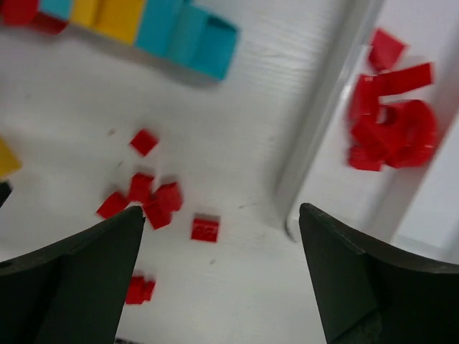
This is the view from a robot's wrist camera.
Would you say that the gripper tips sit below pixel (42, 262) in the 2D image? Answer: No.
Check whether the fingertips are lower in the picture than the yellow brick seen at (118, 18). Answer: Yes.
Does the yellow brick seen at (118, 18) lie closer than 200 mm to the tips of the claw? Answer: Yes.
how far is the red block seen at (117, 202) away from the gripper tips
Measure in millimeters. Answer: 121 mm.
